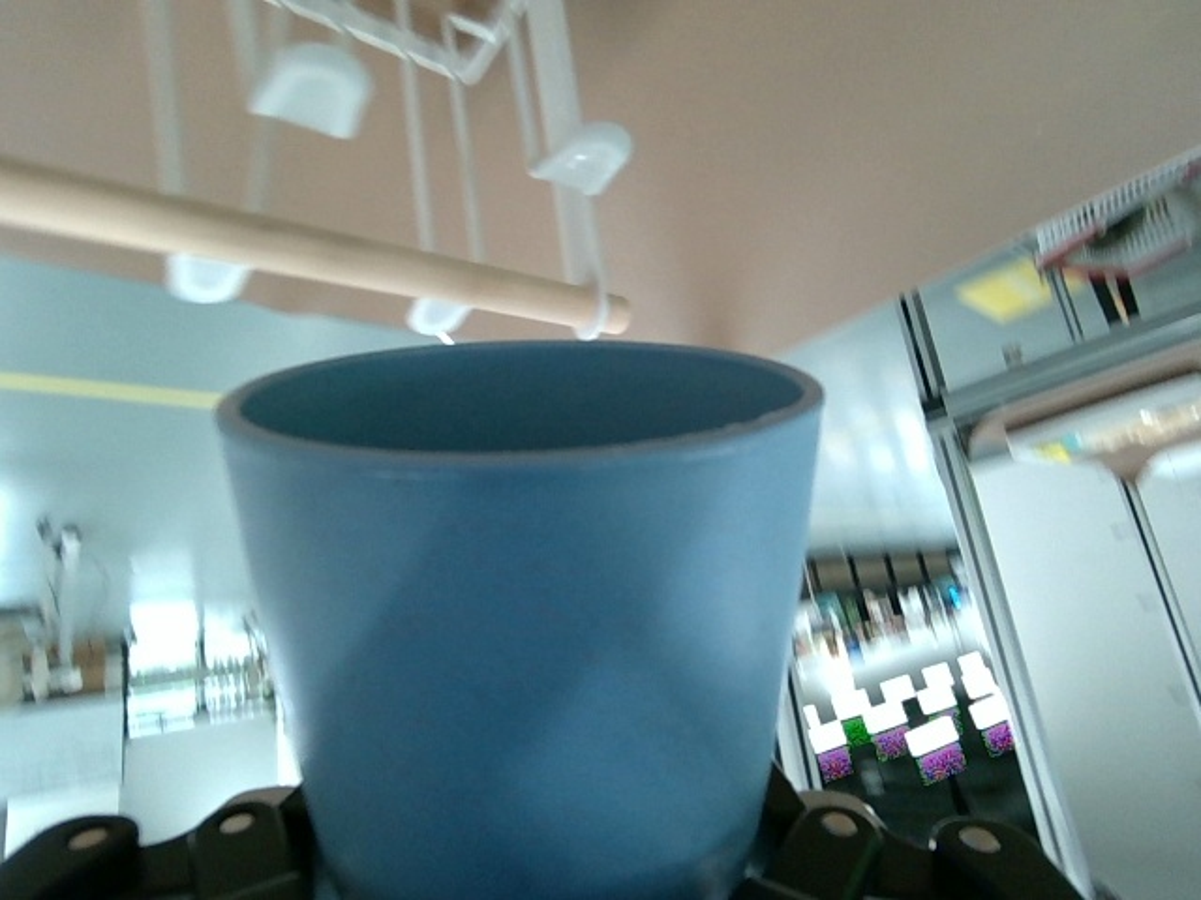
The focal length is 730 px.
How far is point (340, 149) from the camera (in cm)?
38.3
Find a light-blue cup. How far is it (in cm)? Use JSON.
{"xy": [528, 621], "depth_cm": 7.8}
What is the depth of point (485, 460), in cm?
7.2
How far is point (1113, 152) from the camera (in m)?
0.515
